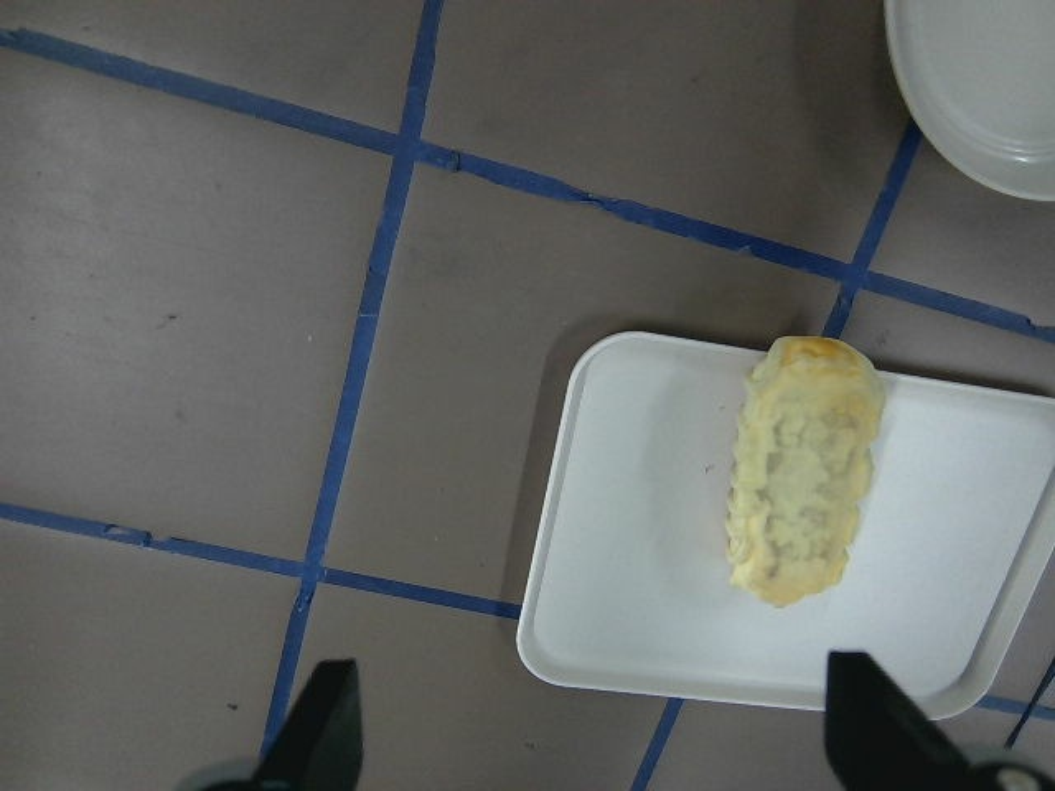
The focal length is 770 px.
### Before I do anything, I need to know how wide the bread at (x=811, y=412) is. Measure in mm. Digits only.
67

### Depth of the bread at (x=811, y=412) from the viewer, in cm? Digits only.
36.5

